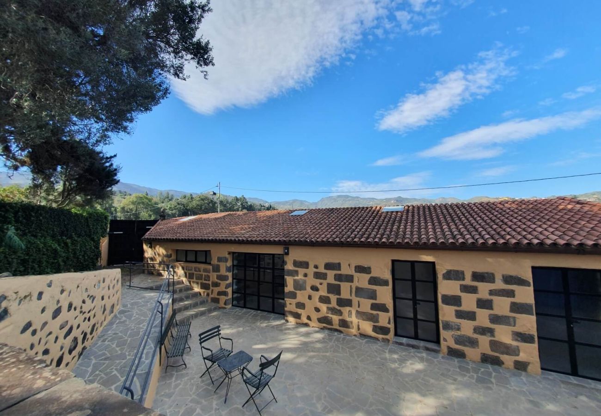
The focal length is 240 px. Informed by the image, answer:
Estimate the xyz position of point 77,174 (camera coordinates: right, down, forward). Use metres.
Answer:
(-10.59, -1.57, 11.46)

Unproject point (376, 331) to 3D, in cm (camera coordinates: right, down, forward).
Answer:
(220, 358, 702)

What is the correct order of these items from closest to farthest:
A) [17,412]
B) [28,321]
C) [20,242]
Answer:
1. [17,412]
2. [28,321]
3. [20,242]

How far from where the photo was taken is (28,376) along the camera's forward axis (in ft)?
4.92

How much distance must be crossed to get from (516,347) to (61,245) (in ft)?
48.0

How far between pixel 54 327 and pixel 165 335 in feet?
7.31

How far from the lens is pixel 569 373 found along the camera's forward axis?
211 inches

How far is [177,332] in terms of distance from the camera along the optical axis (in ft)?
22.0

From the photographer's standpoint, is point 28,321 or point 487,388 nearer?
point 28,321

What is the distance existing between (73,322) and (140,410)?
4457mm

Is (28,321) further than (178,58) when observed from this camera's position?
No

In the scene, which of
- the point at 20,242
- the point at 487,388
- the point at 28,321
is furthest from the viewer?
the point at 20,242

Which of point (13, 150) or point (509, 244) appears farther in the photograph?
point (13, 150)

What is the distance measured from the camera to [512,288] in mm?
5699

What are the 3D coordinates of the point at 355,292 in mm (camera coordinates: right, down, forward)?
(1670, 2571, 7359)

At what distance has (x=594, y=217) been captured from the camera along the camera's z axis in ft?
19.6

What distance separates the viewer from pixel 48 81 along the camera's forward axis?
6.04 m

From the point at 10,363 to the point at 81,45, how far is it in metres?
7.86

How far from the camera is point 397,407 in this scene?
174 inches

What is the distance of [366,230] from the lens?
25.8 ft

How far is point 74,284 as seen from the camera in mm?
4176

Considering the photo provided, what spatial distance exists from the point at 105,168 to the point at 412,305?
15.1 metres

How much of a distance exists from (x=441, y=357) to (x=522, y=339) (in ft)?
5.88
